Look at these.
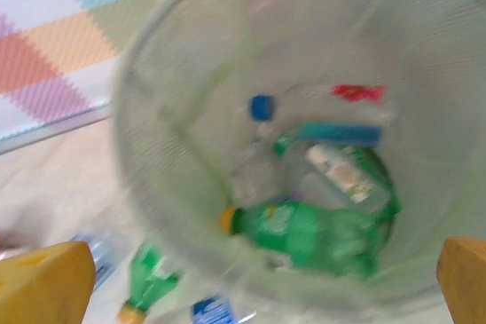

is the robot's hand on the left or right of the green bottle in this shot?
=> left
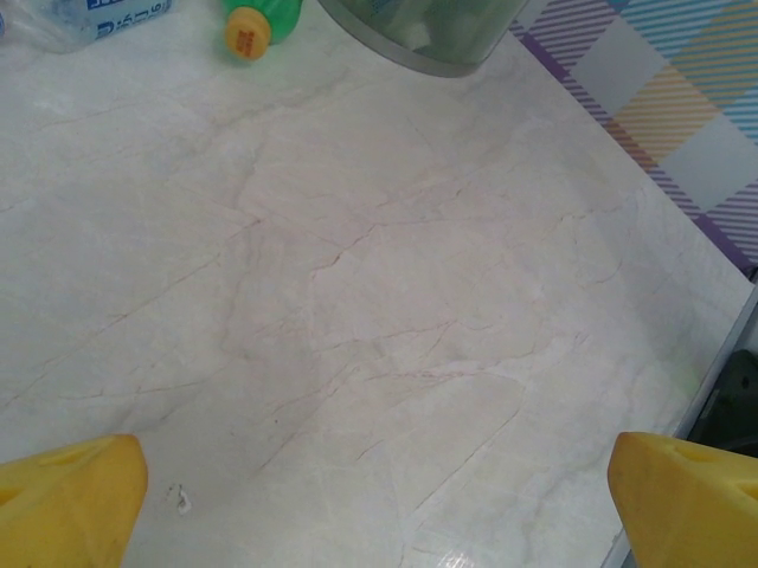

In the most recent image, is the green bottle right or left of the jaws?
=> left
